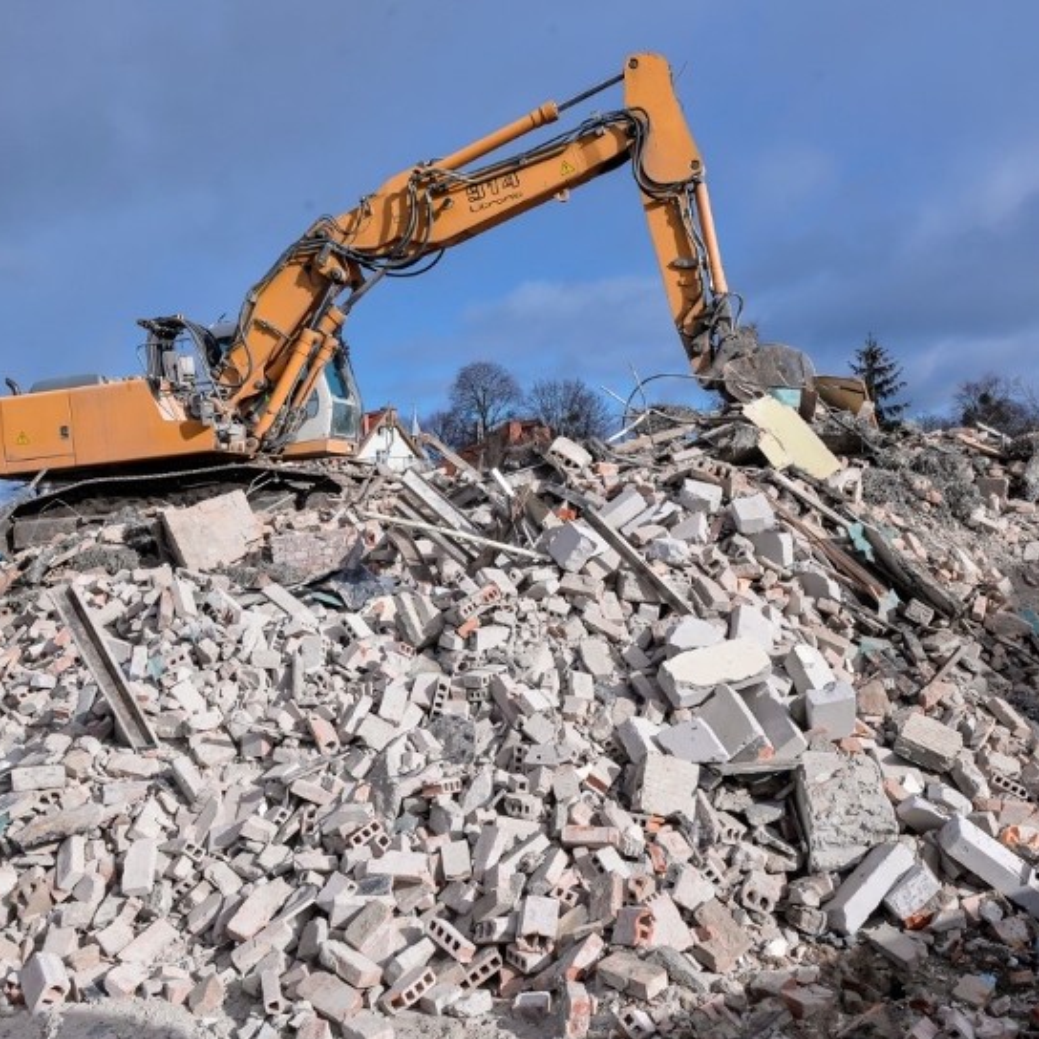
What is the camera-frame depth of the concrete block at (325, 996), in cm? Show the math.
Edges: (302, 978), (355, 1014)
True size parallel to the image plane ≈ 28.2 cm
Size in pixels = √((355 - 302)² + (1014 - 978)²) = 64 px
Focal length ≈ 1200 px
Depth = focal length × true size / size in pixels = 1200 × 28.2 / 64 = 528.8 cm
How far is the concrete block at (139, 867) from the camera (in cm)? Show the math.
Edges: (144, 838), (133, 896)
True size parallel to the image plane ≈ 30.3 cm
Size in pixels = √((144 - 133)² + (896 - 838)²) = 59 px
Depth = focal length × true size / size in pixels = 1200 × 30.3 / 59 = 616.3 cm
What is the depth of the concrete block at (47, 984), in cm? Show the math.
Edges: (37, 951), (37, 1007)
True size parallel to the image plane ≈ 26.1 cm
Size in pixels = 1007 - 951 = 56 px
Depth = focal length × true size / size in pixels = 1200 × 26.1 / 56 = 559.3 cm
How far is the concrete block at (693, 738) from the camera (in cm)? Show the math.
Edges: (657, 734), (730, 756)
True size parallel to the image plane ≈ 41.0 cm
Size in pixels = √((730 - 657)² + (756 - 734)²) = 76 px
Depth = focal length × true size / size in pixels = 1200 × 41.0 / 76 = 647.4 cm
